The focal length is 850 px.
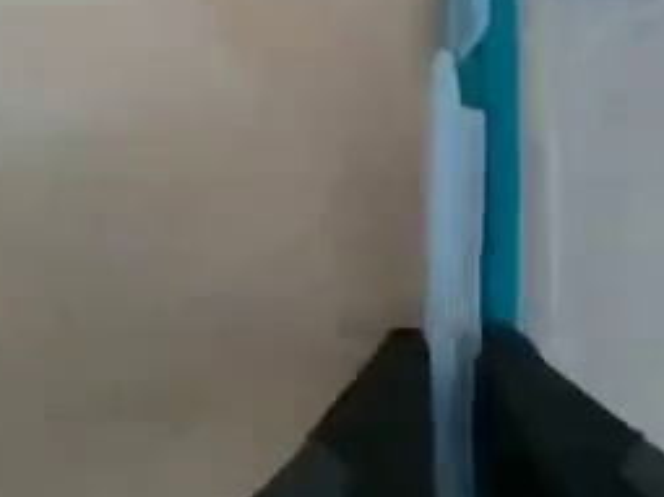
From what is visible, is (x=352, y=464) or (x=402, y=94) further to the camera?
(x=402, y=94)

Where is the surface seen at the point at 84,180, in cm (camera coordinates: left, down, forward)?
(3.0, -0.8, 10.6)

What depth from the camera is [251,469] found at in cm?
11.2

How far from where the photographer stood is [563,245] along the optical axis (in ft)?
0.41

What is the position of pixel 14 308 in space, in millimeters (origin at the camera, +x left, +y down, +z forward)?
(38, 7, 103)

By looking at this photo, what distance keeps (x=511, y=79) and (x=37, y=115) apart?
6.5 cm

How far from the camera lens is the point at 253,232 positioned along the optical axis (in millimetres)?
112

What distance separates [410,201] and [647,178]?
0.04 metres

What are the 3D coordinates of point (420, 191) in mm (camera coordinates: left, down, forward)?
(-13, -8, 120)

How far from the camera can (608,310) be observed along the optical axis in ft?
0.42

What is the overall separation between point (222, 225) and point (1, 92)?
1.22 inches

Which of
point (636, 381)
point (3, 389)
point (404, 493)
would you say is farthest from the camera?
point (636, 381)

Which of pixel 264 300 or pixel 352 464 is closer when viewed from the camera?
pixel 352 464

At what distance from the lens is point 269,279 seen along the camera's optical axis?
4.44 inches

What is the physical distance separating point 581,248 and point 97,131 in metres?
0.07

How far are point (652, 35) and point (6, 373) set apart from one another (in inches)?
4.17

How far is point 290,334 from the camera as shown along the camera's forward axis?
0.11 m

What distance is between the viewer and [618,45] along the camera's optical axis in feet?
0.42

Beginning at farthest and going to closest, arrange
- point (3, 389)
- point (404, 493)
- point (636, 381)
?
point (636, 381) > point (3, 389) > point (404, 493)

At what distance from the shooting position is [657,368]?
13.0 cm

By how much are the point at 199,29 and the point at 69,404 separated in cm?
5.0

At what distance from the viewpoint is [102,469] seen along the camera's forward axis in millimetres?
106
